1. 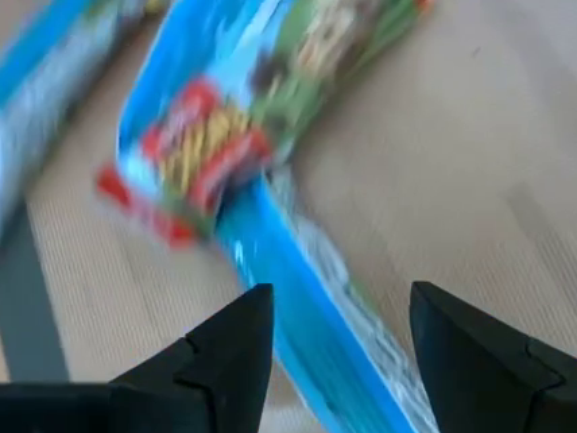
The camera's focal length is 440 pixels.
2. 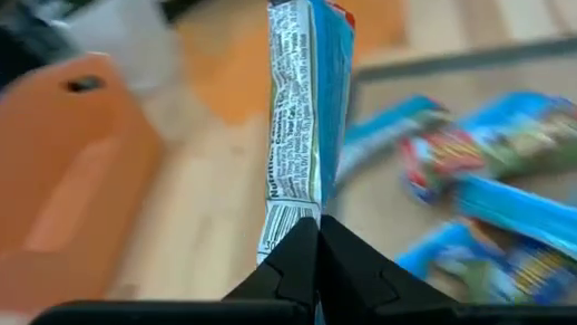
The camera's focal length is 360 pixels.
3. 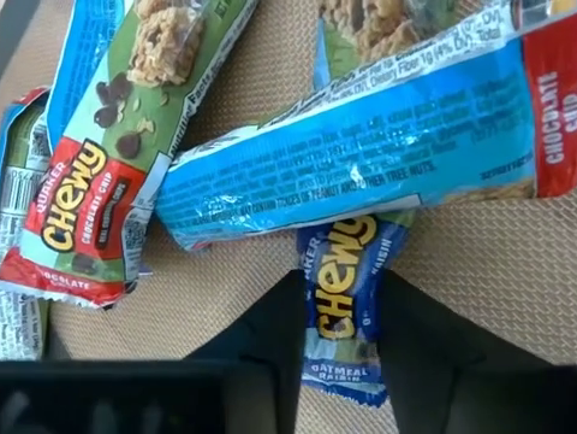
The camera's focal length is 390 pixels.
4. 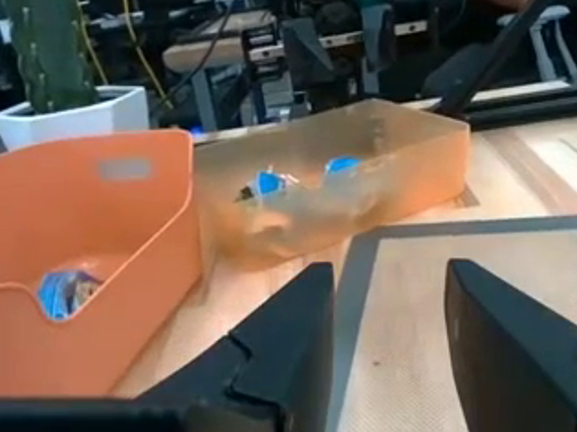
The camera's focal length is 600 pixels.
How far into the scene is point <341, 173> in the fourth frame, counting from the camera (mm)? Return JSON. {"result_mm": 505}
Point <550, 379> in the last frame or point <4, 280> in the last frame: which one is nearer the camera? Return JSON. {"result": "point <550, 379> in the last frame"}
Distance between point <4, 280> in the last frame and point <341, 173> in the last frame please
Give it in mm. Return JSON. {"result_mm": 304}
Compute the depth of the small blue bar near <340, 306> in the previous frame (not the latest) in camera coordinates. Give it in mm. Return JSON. {"result_mm": 93}
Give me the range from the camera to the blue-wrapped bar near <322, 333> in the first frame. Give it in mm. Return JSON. {"result_mm": 139}
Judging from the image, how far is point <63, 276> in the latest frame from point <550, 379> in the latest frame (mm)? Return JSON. {"result_mm": 485}
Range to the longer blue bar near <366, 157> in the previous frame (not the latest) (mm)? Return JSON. {"result_mm": 81}
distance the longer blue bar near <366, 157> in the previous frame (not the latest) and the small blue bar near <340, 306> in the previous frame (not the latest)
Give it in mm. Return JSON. {"result_mm": 36}
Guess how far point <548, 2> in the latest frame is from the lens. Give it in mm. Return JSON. {"result_mm": 660}
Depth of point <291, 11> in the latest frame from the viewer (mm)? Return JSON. {"result_mm": 551}
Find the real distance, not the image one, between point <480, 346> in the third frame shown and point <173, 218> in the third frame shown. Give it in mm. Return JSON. {"result_mm": 91}
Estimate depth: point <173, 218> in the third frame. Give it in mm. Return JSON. {"result_mm": 121}
